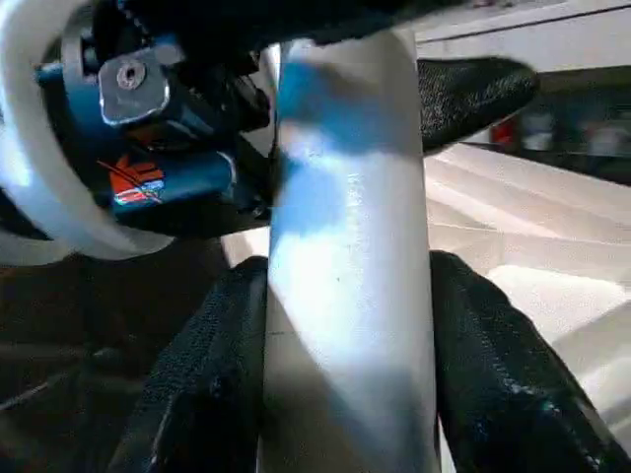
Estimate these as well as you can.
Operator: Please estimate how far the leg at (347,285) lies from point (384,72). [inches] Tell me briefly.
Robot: Close to 2.0 in.
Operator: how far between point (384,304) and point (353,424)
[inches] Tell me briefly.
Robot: Estimated: 0.9 in.
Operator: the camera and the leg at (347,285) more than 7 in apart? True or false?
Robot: False.
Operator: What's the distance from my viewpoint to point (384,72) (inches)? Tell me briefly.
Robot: 3.6 in, roughly.
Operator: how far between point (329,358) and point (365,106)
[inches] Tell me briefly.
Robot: approx 2.2 in
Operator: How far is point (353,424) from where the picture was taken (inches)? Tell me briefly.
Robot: That's 2.9 in.
